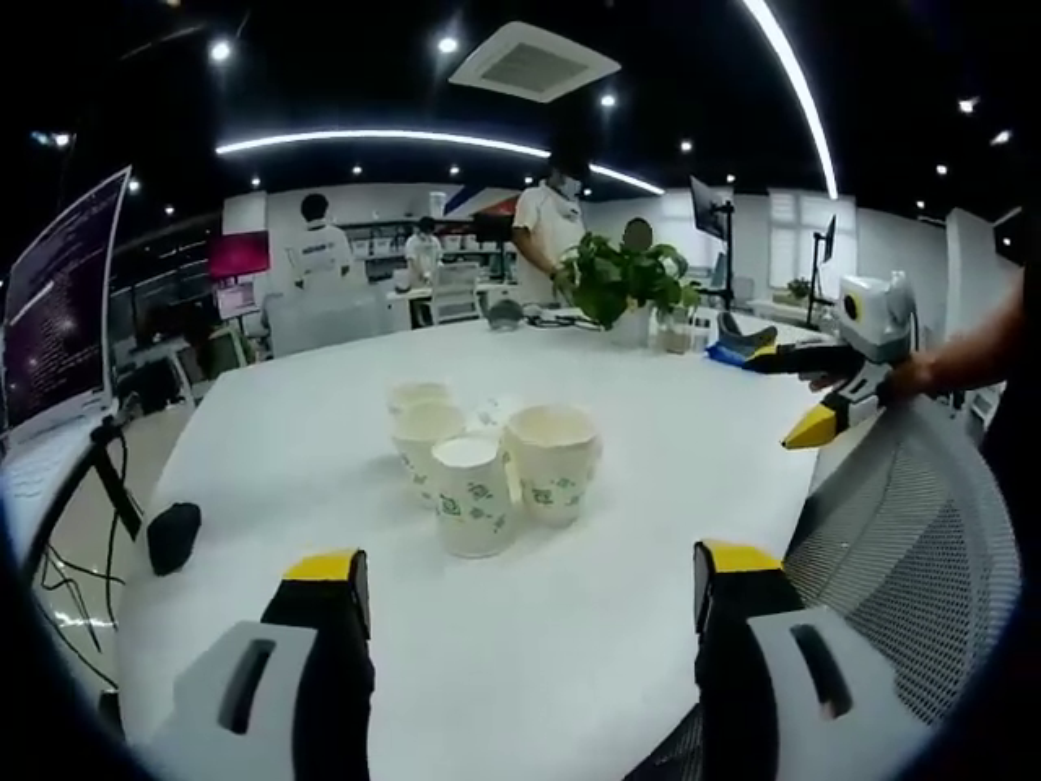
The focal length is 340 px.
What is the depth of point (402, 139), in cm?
350.5
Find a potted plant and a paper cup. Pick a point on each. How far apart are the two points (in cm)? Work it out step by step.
Potted plant: pixel (615, 283), depth ≈ 79.2 cm
Paper cup: pixel (407, 394), depth ≈ 37.2 cm
Gap across the image ≈ 43.7 cm
Depth gap = 79.2 − 37.2 = 42.0 cm
Distance = √(gap across the image² + depth gap²) = √(43.7² + 42.0²) = 60.6 cm
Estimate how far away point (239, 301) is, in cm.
203.8
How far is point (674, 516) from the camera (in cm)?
28.9
